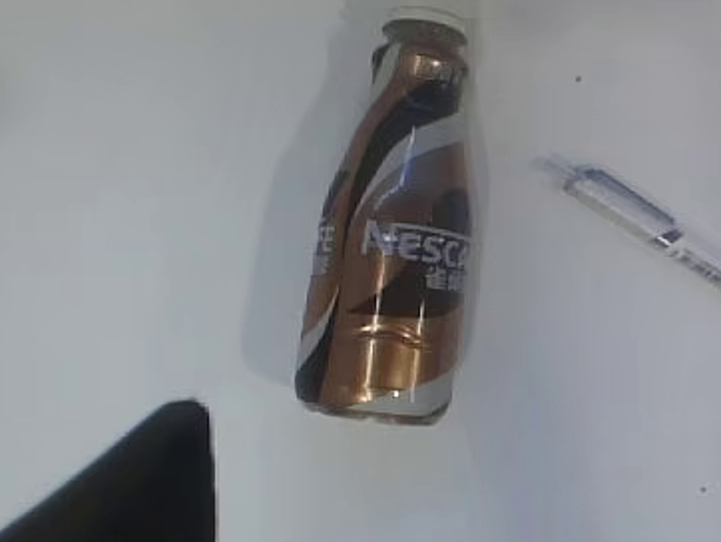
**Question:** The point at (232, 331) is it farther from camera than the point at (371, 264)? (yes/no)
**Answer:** Yes

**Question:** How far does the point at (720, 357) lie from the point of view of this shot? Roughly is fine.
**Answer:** 40 cm

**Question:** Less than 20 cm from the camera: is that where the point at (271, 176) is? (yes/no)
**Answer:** No

